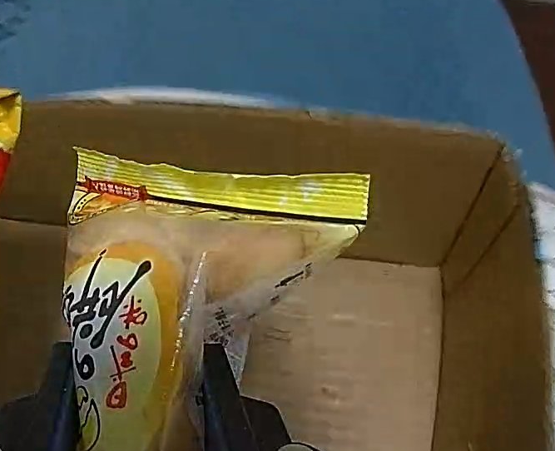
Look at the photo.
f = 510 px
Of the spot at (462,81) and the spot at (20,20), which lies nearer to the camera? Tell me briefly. The spot at (462,81), by the look of it.
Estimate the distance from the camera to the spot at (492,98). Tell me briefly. The camera is 78.7 cm from the spot at (492,98).
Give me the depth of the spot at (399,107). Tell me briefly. About 78.4 cm from the camera.
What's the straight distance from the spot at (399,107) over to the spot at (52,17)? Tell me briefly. Around 75.6 cm, point to point.
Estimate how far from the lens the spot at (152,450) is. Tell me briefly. The depth is 9.5 cm.
